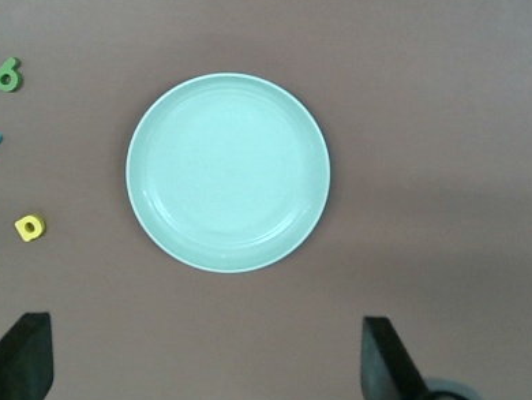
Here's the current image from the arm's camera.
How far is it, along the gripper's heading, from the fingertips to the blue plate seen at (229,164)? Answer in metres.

0.371 m

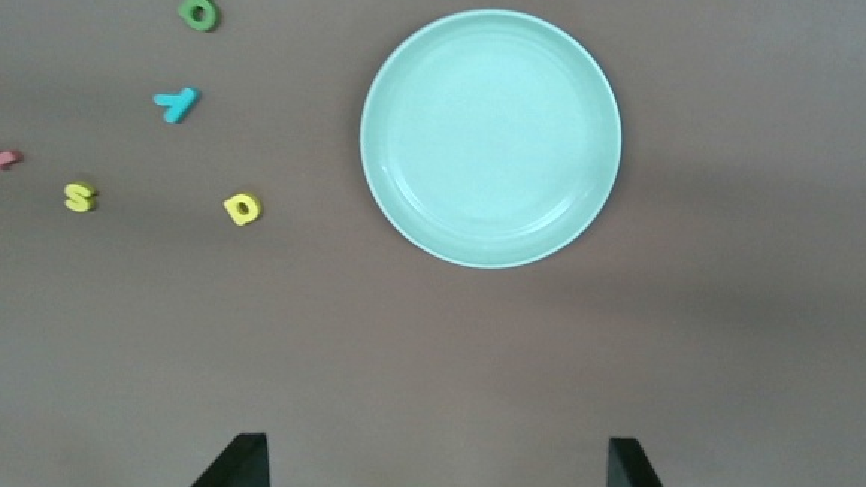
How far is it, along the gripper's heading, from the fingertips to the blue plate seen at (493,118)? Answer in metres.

0.305 m

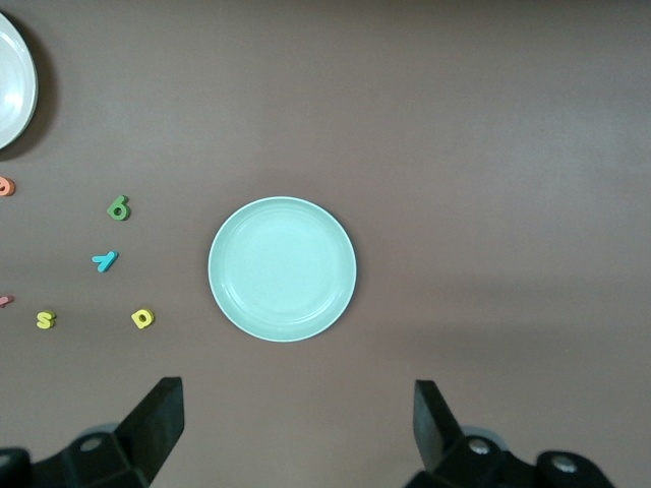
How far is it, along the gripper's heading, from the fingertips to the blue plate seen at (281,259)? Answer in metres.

0.385 m

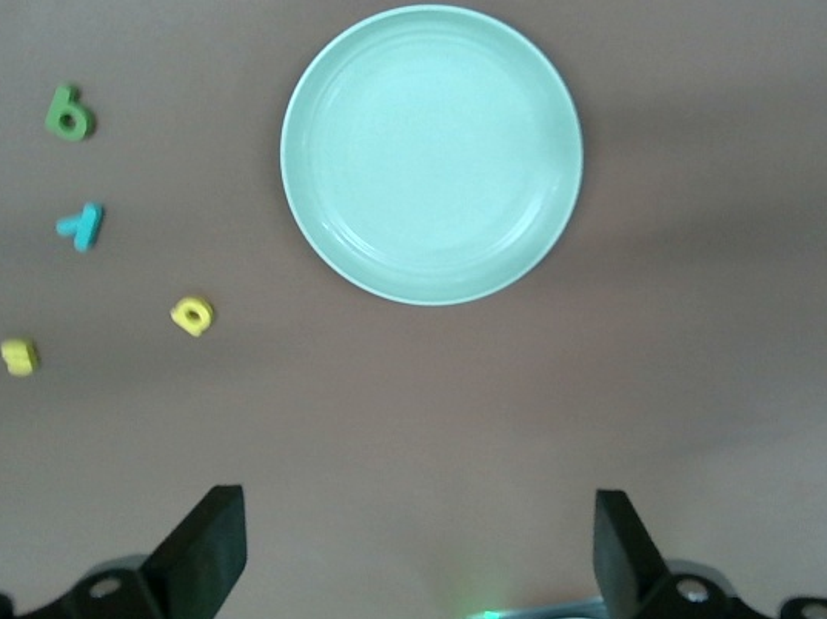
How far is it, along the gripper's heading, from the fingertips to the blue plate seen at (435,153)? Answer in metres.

0.261 m

